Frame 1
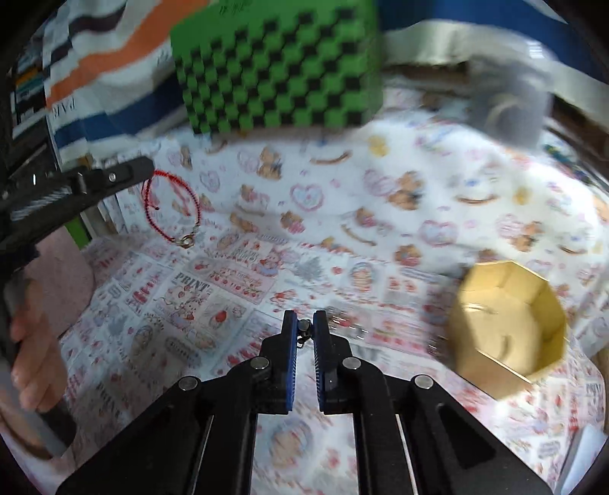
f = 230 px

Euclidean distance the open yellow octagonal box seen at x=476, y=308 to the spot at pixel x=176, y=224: 42.9 centimetres.
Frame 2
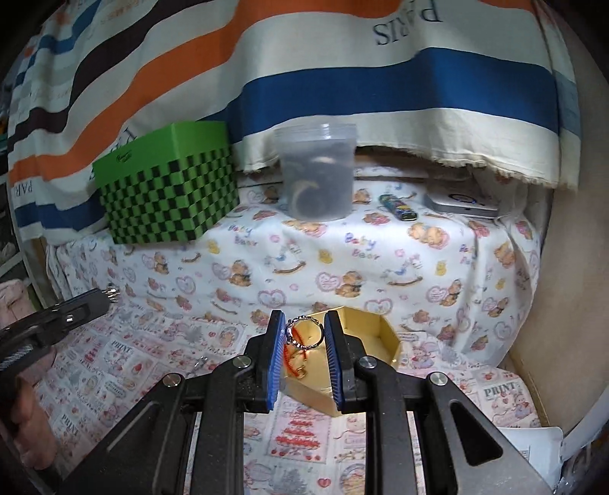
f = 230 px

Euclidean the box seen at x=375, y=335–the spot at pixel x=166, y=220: 28.5 centimetres.
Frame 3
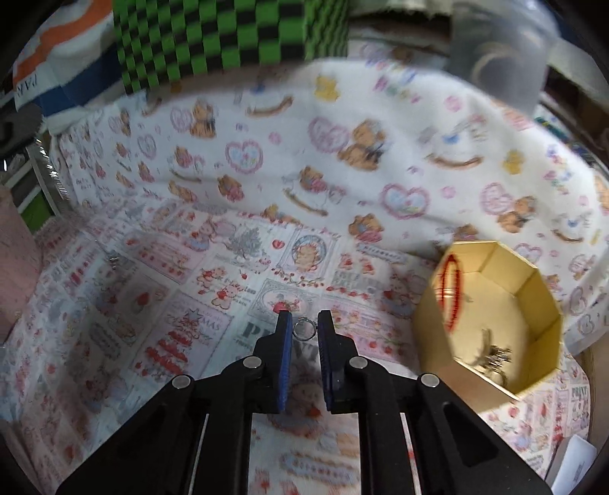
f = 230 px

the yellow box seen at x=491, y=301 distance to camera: 14.9 centimetres.
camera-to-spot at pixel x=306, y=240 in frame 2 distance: 24.3 centimetres.
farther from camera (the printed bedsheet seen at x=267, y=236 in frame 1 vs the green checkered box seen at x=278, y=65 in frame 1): The printed bedsheet.
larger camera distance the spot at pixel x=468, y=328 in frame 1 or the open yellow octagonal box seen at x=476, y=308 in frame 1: The open yellow octagonal box seen at x=476, y=308 in frame 1.
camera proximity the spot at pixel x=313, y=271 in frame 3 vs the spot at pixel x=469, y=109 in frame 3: The spot at pixel x=469, y=109 in frame 3.
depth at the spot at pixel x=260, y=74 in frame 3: 11.9 centimetres.
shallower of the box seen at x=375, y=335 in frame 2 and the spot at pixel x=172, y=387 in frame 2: The spot at pixel x=172, y=387 in frame 2.
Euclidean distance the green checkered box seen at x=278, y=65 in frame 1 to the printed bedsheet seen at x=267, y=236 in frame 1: 19.7 centimetres.
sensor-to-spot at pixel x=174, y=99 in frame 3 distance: 14.6 centimetres.
